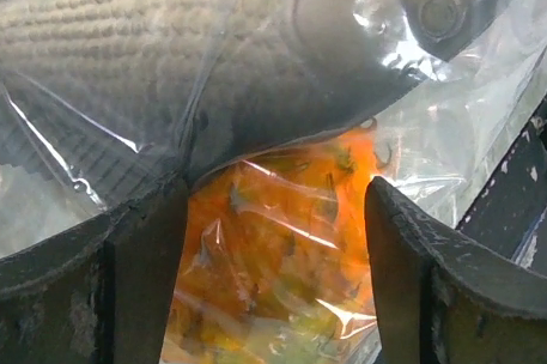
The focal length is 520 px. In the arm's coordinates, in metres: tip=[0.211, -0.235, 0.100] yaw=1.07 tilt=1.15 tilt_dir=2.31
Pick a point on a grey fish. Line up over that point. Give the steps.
Grey fish: at (65, 66)
Going straight down, the gripper lands at: (273, 184)
Gap right in the picture ≈ -0.054 m
Gap up in the picture ≈ 0.031 m
Picture right, in the arm's axes = (cos(yaw), sin(yaw)) = (cos(1.07), sin(1.07)) = (0.480, 0.877)
Picture up, in the arm's axes = (-sin(yaw), cos(yaw)) = (-0.877, 0.480)
Move = gap right × picture right + gap up × picture up = -0.054 × (0.480, 0.877) + 0.031 × (-0.877, 0.480) = (-0.053, -0.032) m
Target = tip + move = (0.211, -0.235) + (-0.053, -0.032) = (0.158, -0.267) m
Distance to move = √((-0.053)² + (-0.032)²) = 0.062 m
Lined up to begin with (within 0.02 m)? 0.062 ≥ 0.02, so no
